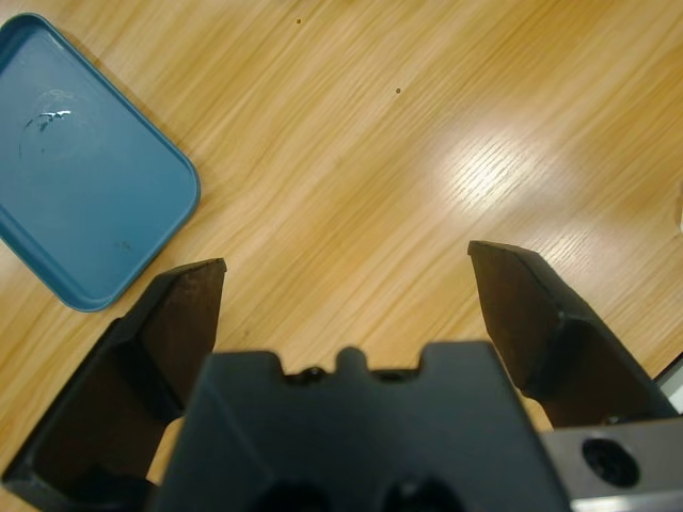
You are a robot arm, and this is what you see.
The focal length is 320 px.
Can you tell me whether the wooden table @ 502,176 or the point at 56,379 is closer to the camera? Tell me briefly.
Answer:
The wooden table @ 502,176, it seems.
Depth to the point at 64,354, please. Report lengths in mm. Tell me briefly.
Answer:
Approximately 297 millimeters.
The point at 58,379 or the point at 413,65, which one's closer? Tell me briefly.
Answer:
the point at 413,65
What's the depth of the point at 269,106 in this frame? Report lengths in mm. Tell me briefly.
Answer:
Around 263 millimeters.
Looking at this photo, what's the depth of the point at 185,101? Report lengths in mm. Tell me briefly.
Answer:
That's 265 millimeters.
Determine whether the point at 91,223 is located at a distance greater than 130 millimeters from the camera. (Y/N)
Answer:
Y
